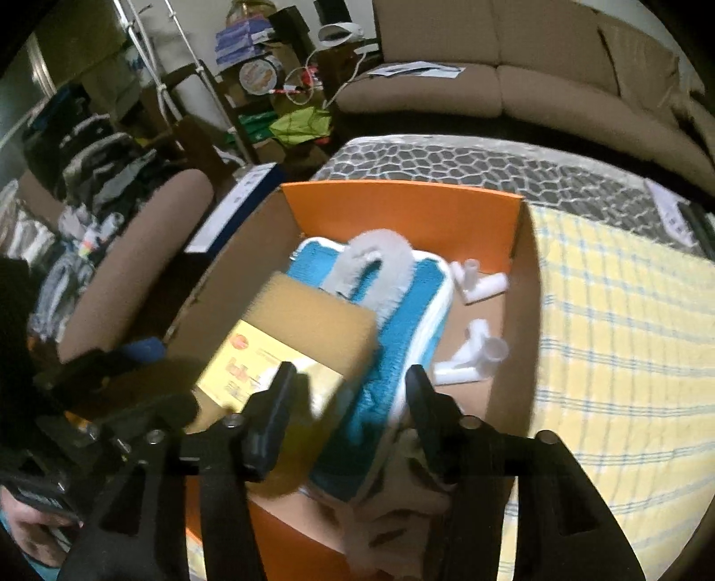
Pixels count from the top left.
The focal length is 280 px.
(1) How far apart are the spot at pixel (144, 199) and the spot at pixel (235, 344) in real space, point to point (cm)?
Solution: 77.5 cm
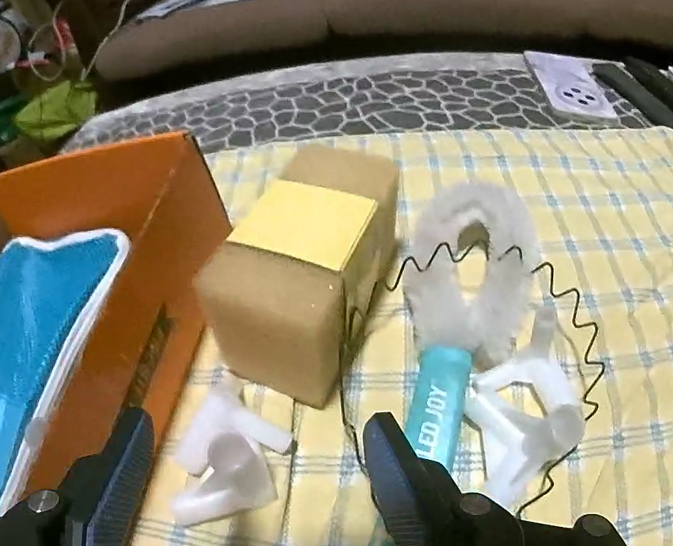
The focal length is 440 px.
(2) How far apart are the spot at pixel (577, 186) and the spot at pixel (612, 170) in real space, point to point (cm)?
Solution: 5.0 cm
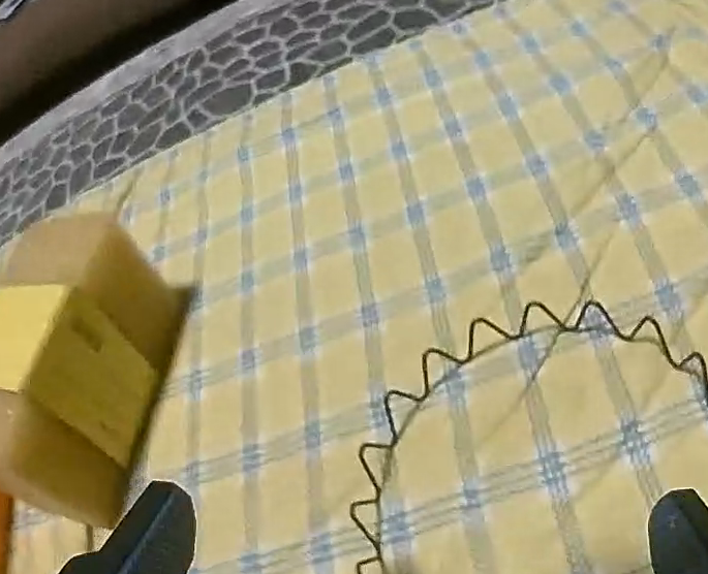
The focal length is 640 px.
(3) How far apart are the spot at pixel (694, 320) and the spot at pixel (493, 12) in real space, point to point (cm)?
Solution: 23.5 cm
